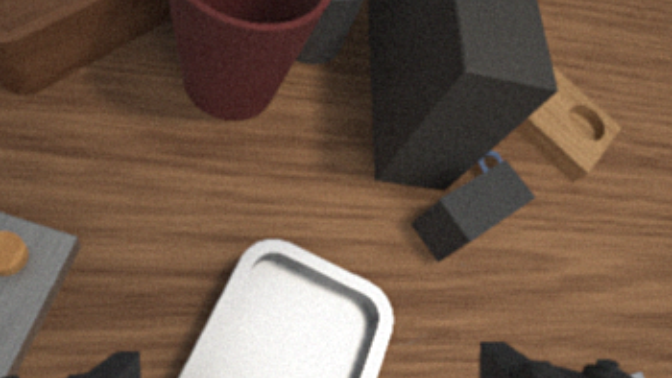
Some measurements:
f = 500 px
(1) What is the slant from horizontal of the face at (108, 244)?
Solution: around 0°
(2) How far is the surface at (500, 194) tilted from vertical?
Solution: around 90°
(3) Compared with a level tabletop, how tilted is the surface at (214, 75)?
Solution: around 82°
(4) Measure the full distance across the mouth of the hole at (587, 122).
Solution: around 1 in
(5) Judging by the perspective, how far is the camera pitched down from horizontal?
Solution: around 58°
